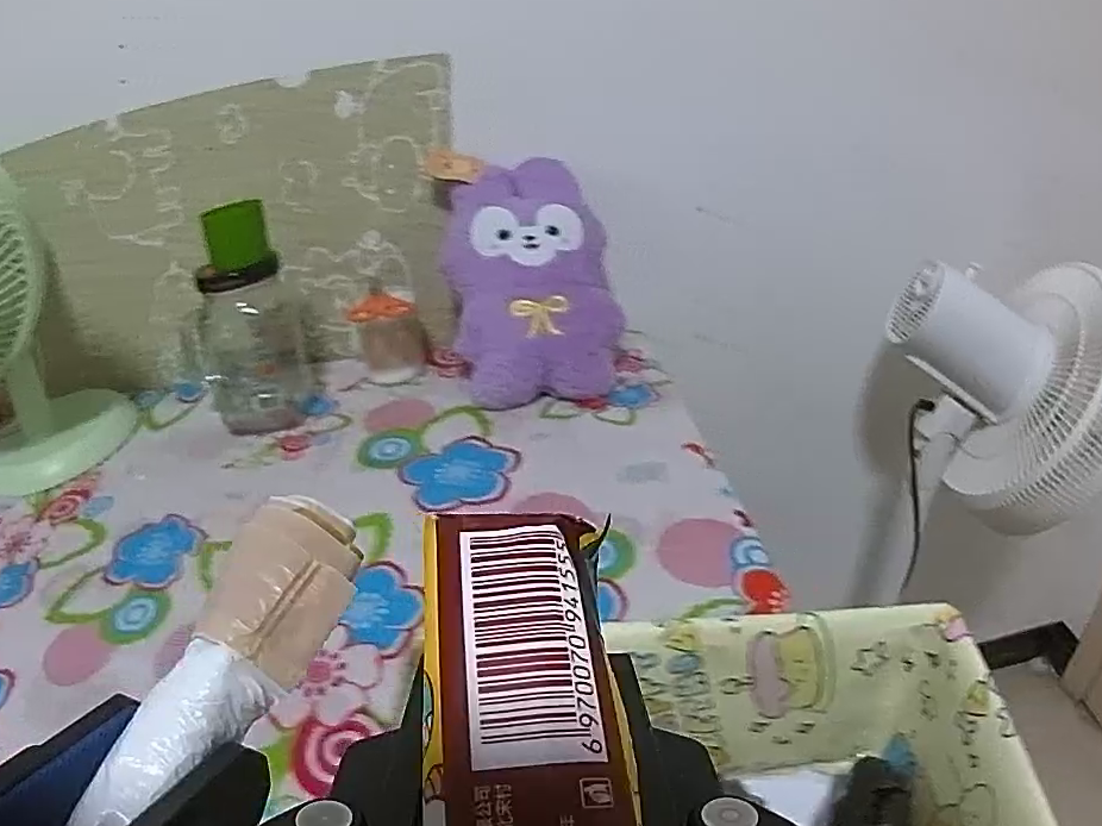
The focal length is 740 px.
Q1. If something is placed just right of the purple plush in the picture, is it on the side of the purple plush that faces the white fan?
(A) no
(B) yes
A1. B

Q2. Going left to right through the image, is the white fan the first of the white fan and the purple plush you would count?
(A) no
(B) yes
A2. A

